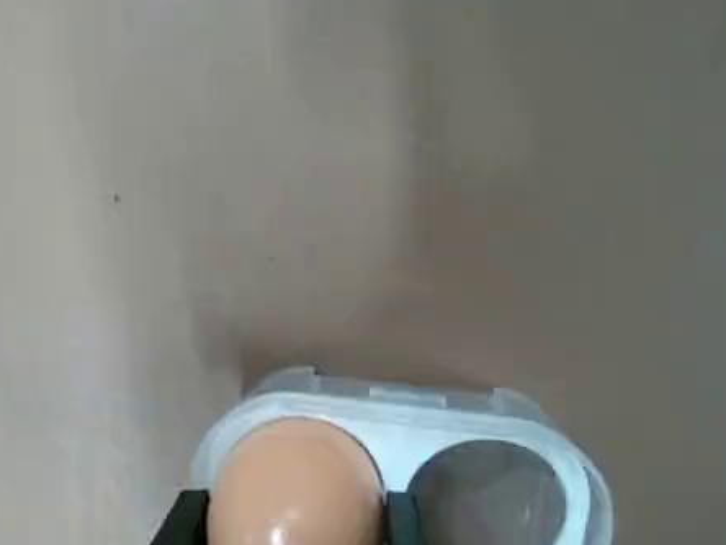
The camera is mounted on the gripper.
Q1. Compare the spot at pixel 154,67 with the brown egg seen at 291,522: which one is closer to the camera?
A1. The brown egg seen at 291,522 is closer to the camera.

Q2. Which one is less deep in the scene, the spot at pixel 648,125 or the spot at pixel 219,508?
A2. I'd say the spot at pixel 219,508.

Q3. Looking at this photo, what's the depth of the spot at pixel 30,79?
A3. Roughly 175 mm.

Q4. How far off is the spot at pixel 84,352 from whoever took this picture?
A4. It's 185 mm away.

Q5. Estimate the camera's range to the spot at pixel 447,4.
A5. The camera is 170 mm from the spot at pixel 447,4.

